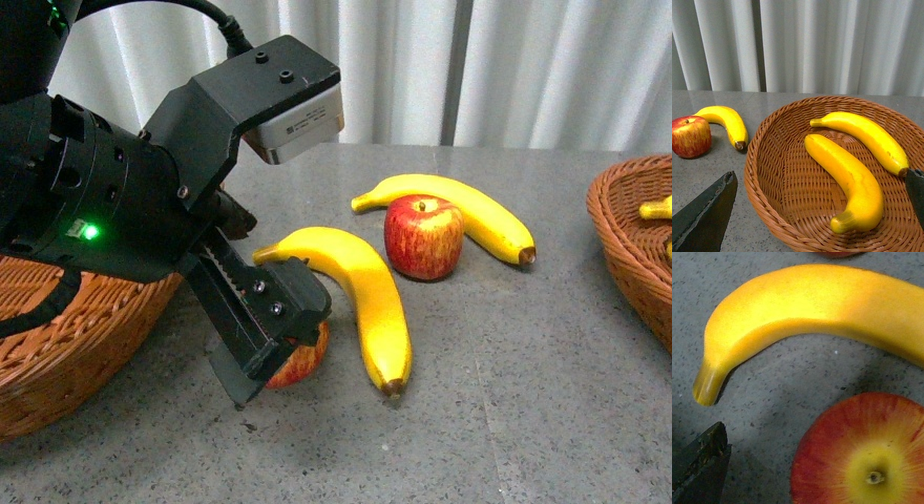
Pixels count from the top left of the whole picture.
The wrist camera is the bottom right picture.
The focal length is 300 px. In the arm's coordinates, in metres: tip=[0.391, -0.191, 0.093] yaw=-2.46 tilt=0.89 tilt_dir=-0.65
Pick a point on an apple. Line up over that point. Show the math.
Apple: at (880, 475)
Spot straight below the gripper: (849, 428)
Offset right in the image ~ 0.010 m
Offset up in the image ~ -0.016 m
Image right, in the arm's axes = (cos(yaw), sin(yaw)) = (cos(-2.46), sin(-2.46)) = (-0.777, -0.630)
Image up, in the arm's axes = (-sin(yaw), cos(yaw)) = (0.630, -0.777)
Move = offset right * image right + offset up * image up = 0.010 * (-0.777, -0.630) + (-0.016) * (0.630, -0.777) = (-0.018, 0.006) m
New position = tip + move = (0.391, -0.191) + (-0.018, 0.006) = (0.373, -0.185) m
Distance to move = sqrt((-0.018)**2 + 0.006**2) = 0.019 m
Lined up to begin with (within 0.02 m)? 0.019 < 0.02, so yes
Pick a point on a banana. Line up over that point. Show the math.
Banana: at (880, 324)
Spot straight below the gripper: (849, 428)
Offset right in the image ~ 0.012 m
Offset up in the image ~ 0.055 m
Image right, in the arm's axes = (cos(yaw), sin(yaw)) = (cos(-2.46), sin(-2.46)) = (-0.777, -0.630)
Image up, in the arm's axes = (-sin(yaw), cos(yaw)) = (0.630, -0.777)
Move = offset right * image right + offset up * image up = 0.012 * (-0.777, -0.630) + 0.055 * (0.630, -0.777) = (0.025, -0.050) m
New position = tip + move = (0.391, -0.191) + (0.025, -0.050) = (0.416, -0.241) m
Distance to move = sqrt(0.025**2 + (-0.050)**2) = 0.056 m
Lined up to begin with (within 0.02 m)? 0.056 >= 0.02, so no
